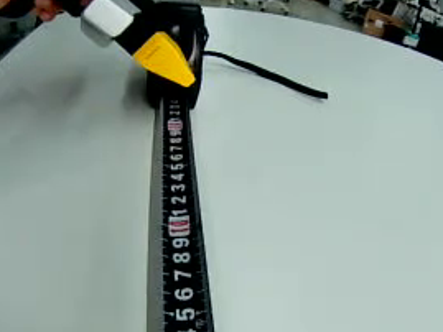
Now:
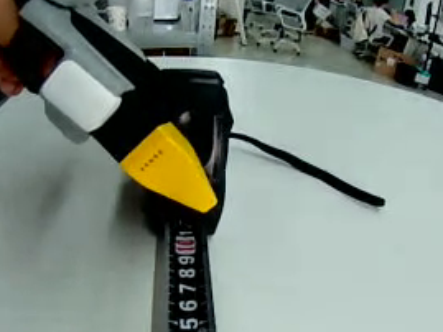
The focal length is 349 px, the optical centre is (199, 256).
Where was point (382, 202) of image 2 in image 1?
[326, 100]
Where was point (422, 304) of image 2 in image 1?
[353, 160]
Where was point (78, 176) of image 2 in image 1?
[91, 83]
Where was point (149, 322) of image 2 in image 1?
[147, 154]
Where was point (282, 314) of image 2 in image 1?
[241, 152]
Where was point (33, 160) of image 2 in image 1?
[54, 75]
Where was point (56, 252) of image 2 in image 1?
[79, 123]
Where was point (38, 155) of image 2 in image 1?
[57, 72]
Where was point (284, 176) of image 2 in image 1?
[248, 82]
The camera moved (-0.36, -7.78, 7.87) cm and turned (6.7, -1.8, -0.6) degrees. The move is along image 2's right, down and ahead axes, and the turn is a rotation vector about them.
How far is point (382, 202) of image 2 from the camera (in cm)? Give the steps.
Match in image 1: (326, 100)
Lens distortion: too large to triangulate
Depth: about 24.5 cm
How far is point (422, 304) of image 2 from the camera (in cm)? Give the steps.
Match in image 1: (353, 160)
Lens distortion: too large to triangulate
Depth: about 18.6 cm
